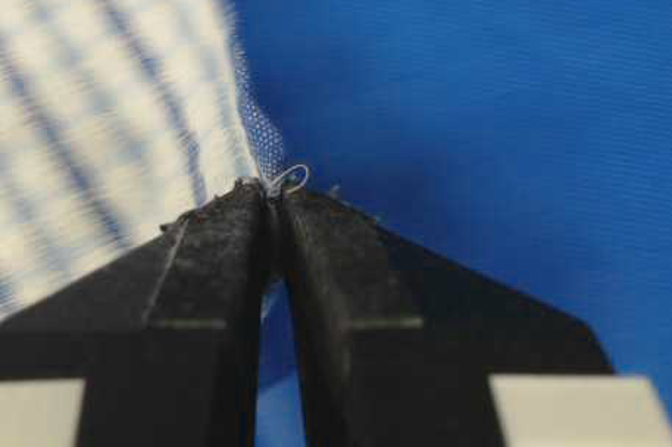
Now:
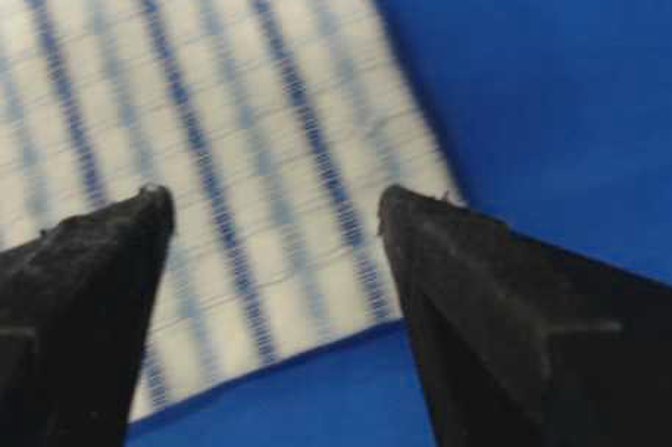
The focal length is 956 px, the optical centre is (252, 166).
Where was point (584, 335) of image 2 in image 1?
on the gripper
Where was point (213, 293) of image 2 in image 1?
out of view
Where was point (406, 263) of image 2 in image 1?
on the gripper
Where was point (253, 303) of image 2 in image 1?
out of view
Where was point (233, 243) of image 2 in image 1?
out of view
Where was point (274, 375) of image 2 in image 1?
out of view
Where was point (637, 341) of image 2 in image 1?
on the gripper
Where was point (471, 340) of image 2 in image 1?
on the gripper
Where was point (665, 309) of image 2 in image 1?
on the gripper
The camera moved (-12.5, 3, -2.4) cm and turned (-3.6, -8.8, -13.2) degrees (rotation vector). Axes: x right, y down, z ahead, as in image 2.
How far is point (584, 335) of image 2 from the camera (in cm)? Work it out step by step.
In image 1: it moves with the camera, so can't triangulate
Depth ≈ 8.5 cm
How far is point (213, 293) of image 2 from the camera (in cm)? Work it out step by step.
In image 1: out of view, so can't triangulate
Depth ≈ 24.1 cm
